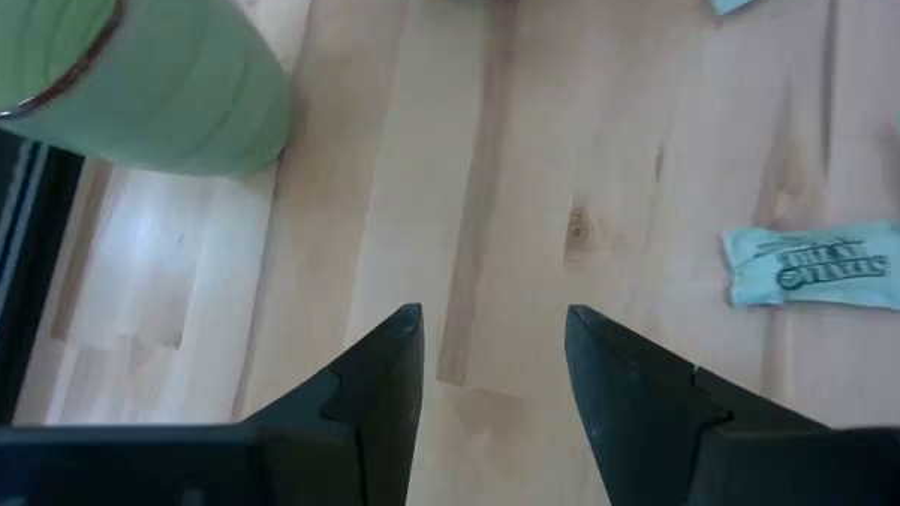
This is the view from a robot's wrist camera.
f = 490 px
lateral delta fingertips to the green mug at 147,65 Roughly 4.1in to the left for the green mug at 147,65.
The green mug at 147,65: still ahead of the fingertips after they advance 1in in the direction they face? True or false? true
Looking through the wrist camera, do I go up or down to face the green mug at 147,65 head-on? Nudge it up.
